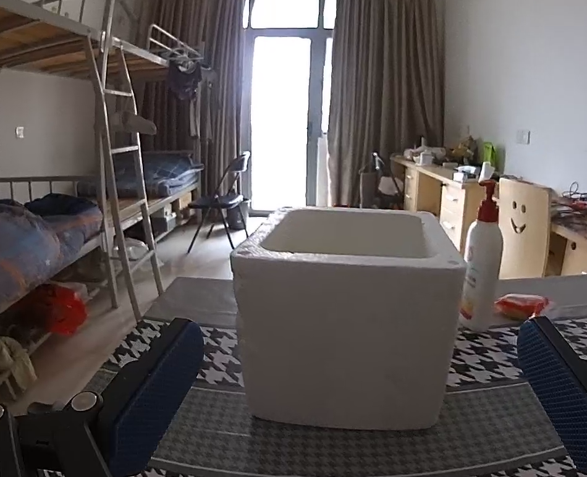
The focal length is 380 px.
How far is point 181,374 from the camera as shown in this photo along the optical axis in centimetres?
10.0

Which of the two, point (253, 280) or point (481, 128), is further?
point (481, 128)

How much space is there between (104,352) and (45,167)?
1779 millimetres

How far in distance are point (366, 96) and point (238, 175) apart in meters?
1.51

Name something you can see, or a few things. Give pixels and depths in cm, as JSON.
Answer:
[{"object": "white pump bottle", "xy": [482, 261], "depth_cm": 43.0}, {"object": "red packet", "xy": [524, 304], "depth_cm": 46.4}, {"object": "white foam box", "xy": [351, 317], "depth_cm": 27.1}]

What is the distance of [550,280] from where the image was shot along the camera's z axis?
1.927 ft

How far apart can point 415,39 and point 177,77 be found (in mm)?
2444

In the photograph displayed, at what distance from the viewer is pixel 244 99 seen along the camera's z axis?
12.348 feet

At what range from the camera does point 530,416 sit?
0.28 metres

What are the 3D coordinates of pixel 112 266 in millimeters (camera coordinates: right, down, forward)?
(-1042, 173, 2008)

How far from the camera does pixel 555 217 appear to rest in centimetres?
106.3

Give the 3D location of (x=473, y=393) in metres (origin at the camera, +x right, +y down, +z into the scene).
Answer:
(0.177, 0.163, 0.336)

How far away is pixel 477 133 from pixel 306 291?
305.6 centimetres

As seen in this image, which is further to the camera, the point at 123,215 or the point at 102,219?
the point at 123,215

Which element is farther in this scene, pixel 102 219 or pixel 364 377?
pixel 102 219

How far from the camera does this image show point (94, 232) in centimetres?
177.1

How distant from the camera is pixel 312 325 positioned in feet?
0.92

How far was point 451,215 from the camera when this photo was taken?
2.02 metres
